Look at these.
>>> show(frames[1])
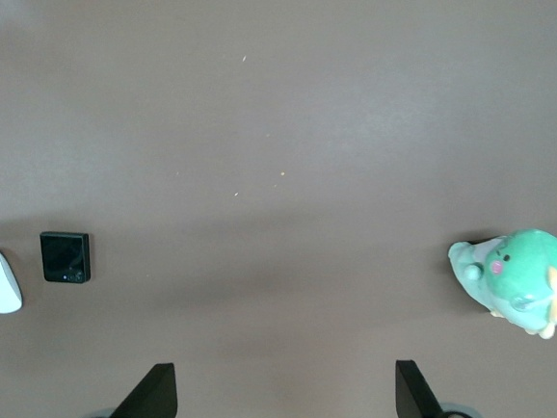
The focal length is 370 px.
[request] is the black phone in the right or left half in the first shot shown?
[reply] Left
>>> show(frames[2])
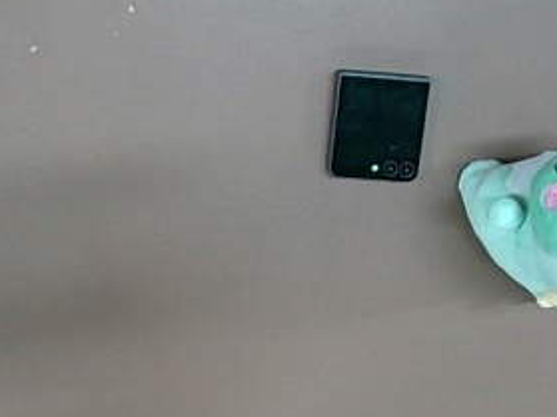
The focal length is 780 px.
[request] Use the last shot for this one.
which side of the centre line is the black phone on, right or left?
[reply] Right
